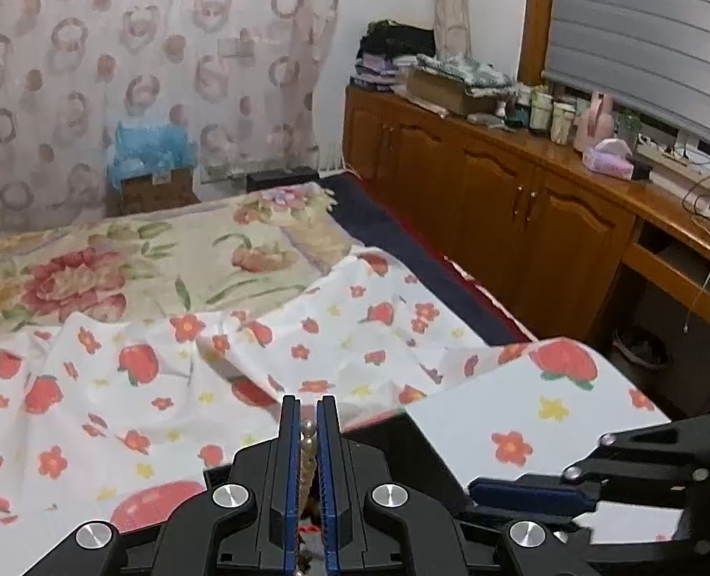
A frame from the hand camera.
depth of the spot at (97,481)
about 420 mm
How far from the camera would you say the spot at (275,268) is?
about 1012 mm
How much extra depth does the floral bedspread at pixel (81,279) have over the spot at (104,474)?
about 458 mm
Which has more distance from the camera: the spot at (607,355) or the box at pixel (410,458)?
the spot at (607,355)
Tell me whether the spot at (358,115) is closer to the camera than the spot at (274,41). Return a boolean.
false
Work out how far the floral bedspread at pixel (81,279) is from the spot at (104,474).
about 623 mm
Range to the spot at (632,81)?
about 1315 mm
